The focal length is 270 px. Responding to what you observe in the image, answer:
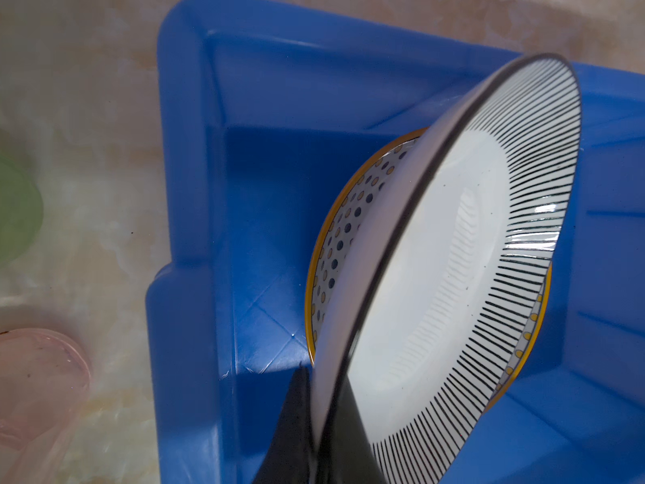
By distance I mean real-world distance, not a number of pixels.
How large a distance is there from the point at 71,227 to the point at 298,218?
13.1cm

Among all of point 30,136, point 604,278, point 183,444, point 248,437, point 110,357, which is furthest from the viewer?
point 604,278

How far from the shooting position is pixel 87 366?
15.9 centimetres

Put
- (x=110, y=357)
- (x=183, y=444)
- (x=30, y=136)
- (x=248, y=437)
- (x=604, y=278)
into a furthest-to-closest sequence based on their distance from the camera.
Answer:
1. (x=604, y=278)
2. (x=248, y=437)
3. (x=110, y=357)
4. (x=30, y=136)
5. (x=183, y=444)

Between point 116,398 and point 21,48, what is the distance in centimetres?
18.9

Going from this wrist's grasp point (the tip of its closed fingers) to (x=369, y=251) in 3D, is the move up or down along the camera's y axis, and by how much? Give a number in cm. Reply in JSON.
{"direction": "up", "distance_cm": 4.5}

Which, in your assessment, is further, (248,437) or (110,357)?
(248,437)

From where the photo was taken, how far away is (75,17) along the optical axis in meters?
0.136

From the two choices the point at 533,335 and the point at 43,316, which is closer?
the point at 43,316

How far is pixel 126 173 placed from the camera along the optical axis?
0.153m

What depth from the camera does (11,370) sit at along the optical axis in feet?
0.485

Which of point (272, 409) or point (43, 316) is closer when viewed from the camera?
point (43, 316)

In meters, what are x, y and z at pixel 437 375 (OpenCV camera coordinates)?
(0.080, 0.086, 0.194)

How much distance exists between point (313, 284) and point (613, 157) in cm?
30.4

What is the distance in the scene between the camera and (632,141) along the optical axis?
0.239 meters

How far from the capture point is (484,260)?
193 millimetres

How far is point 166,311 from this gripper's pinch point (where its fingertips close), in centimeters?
5.4

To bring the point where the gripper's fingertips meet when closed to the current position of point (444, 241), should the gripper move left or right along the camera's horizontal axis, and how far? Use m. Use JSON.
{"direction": "right", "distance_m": 0.073}

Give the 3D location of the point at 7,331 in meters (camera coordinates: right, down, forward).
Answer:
(-0.173, 0.046, 0.145)

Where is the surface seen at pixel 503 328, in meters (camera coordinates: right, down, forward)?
(0.131, 0.058, 0.203)

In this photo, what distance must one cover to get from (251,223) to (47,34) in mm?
138

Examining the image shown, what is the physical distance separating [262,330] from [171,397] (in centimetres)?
10.3

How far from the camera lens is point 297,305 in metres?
0.194

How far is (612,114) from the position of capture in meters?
0.168

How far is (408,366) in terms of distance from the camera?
0.575 ft

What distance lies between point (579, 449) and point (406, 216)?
27.1 centimetres

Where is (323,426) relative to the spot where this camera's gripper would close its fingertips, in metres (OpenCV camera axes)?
(0.003, -0.004, -0.026)
